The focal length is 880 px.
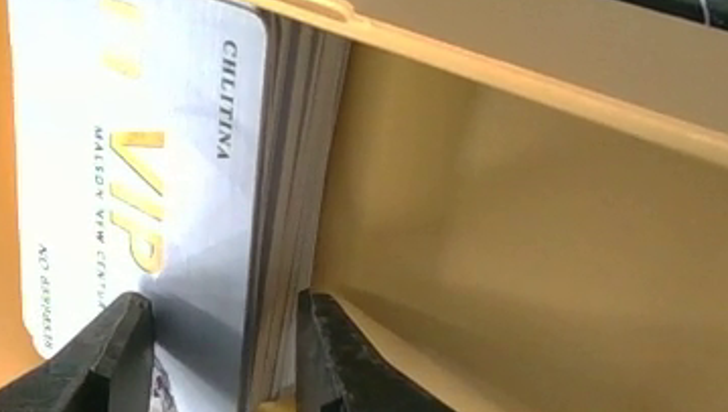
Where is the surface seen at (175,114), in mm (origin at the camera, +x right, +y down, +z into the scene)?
(-28, -13, 128)

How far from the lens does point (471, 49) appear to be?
0.286ft

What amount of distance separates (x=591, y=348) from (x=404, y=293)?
0.107 ft

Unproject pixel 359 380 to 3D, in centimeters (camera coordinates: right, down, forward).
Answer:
(-0.1, 2.0, 10.0)

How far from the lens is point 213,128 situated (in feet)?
0.412

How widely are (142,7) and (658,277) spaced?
0.081 m

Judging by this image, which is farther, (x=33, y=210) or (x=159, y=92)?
(x=33, y=210)

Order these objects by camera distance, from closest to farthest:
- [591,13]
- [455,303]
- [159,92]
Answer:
[591,13]
[159,92]
[455,303]

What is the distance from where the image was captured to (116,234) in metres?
0.145

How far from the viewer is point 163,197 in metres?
0.136

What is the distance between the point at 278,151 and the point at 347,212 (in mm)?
29

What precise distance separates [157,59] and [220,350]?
4.8cm

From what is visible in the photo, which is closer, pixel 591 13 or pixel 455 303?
pixel 591 13

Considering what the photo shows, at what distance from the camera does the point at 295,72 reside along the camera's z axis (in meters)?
0.125

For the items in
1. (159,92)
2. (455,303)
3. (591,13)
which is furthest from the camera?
(455,303)

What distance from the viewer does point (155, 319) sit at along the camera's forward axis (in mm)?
146

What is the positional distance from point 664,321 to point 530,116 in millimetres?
34

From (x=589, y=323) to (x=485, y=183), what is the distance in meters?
0.026

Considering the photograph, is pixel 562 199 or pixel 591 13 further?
pixel 562 199

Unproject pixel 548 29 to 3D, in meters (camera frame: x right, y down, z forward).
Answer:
(0.019, -0.019, 0.097)

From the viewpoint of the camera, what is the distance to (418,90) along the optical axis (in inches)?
5.42

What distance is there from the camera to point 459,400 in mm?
153

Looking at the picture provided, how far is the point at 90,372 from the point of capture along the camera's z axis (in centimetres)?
10.0
